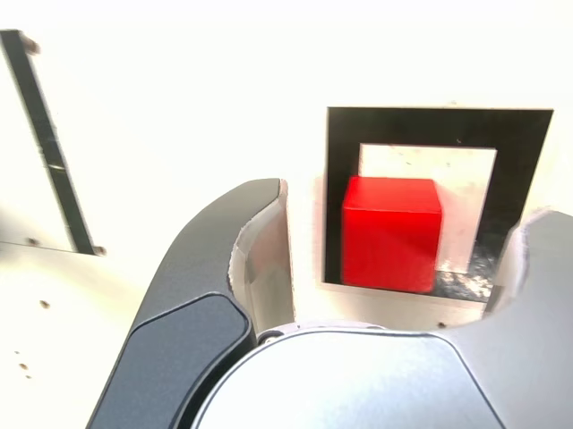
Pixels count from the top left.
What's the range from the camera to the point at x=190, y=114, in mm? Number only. 191
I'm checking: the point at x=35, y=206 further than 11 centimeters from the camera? yes
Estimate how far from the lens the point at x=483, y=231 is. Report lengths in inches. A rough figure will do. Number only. 7
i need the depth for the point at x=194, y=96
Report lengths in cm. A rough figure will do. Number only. 19
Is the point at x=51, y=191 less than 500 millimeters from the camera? yes
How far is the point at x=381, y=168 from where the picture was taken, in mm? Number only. 178
